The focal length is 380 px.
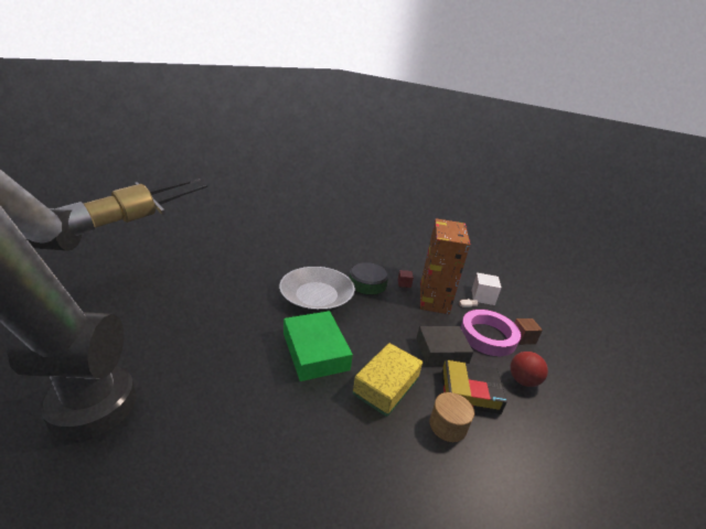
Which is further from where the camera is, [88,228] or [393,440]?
[88,228]

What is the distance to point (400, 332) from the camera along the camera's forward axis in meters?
0.72

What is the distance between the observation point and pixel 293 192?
129.0 centimetres

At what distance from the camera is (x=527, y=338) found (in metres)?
0.72

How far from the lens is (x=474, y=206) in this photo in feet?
4.43

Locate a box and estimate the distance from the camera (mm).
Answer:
(474, 385), 591 mm

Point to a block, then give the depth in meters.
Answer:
(485, 289), 0.819 meters

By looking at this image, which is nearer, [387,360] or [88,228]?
[387,360]

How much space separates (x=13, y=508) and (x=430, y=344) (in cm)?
56.7

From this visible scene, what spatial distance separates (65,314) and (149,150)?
4.339 ft

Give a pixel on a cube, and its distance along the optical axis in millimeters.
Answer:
[528, 331], 713 millimeters

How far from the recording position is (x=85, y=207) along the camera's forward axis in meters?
0.73

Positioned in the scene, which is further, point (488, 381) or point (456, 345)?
point (456, 345)

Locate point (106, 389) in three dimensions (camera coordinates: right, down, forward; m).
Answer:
(-0.318, 0.161, 0.494)

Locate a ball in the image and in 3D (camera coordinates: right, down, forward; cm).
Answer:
(528, 369), at (27.9, 16.7, 60.8)

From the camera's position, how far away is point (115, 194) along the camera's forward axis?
772 mm

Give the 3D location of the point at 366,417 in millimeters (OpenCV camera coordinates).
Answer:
(20, 221, 554)

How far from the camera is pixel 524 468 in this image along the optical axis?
1.673ft

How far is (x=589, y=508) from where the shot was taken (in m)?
0.47

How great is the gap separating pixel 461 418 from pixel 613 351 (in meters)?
0.42

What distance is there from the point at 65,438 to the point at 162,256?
46.3cm
